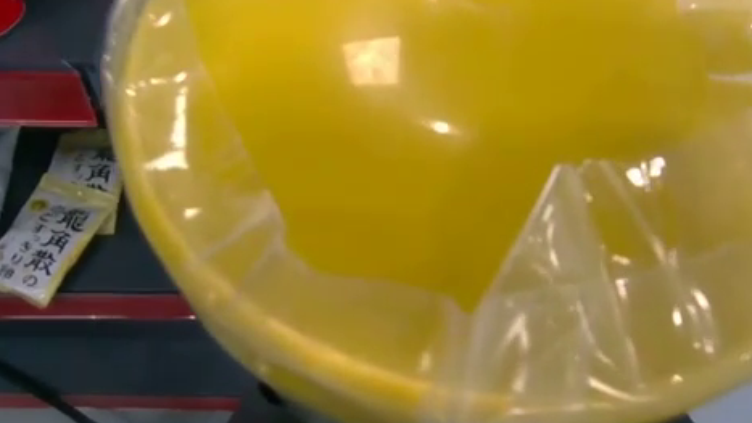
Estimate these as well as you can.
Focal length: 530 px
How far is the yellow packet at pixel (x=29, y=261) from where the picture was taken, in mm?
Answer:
Approx. 756 millimeters
